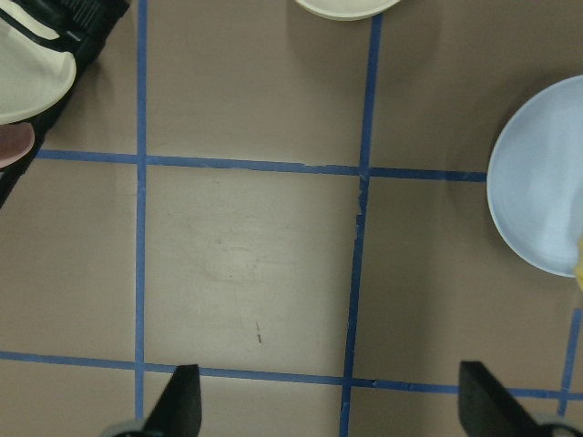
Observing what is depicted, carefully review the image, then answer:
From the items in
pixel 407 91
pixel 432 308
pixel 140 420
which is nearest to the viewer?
pixel 407 91

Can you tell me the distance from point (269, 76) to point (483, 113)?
0.726 ft

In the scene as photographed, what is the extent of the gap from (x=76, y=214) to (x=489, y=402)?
460mm

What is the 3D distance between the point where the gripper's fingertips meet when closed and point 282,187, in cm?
30.7

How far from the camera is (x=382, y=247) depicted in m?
0.46

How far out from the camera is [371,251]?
1.497ft

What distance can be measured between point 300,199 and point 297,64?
0.14 meters

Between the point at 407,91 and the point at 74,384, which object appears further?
the point at 74,384

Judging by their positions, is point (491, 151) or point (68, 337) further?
point (68, 337)

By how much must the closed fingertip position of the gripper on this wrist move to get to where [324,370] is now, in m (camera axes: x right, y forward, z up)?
(0.023, 0.319, -0.113)

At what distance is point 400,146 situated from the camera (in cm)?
43.8

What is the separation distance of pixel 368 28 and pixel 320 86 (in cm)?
7.3

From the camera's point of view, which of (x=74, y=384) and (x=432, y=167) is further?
(x=74, y=384)

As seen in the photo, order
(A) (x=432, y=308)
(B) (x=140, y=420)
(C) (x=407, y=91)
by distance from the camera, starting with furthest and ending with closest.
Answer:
(B) (x=140, y=420) → (A) (x=432, y=308) → (C) (x=407, y=91)

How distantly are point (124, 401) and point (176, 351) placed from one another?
0.299 ft

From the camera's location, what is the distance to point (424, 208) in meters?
0.45

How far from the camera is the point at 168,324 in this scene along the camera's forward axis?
0.48m

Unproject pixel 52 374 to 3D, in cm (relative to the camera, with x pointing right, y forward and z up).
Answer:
(-28.6, 49.9, -18.3)

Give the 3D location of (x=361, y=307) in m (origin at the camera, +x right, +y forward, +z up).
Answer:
(0.074, 0.466, -0.096)

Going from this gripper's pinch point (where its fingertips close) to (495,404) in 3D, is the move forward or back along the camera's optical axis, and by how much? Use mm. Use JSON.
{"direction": "back", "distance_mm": 42}

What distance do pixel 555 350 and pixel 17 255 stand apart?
2.000 ft

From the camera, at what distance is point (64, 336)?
1.611 ft

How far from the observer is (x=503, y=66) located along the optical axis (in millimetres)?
421

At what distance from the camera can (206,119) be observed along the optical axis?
44.5 cm

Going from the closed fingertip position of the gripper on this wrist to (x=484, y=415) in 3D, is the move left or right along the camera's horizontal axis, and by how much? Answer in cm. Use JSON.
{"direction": "right", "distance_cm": 4.4}

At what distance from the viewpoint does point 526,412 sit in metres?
0.11

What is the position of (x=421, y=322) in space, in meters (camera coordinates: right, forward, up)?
(0.140, 0.465, -0.113)
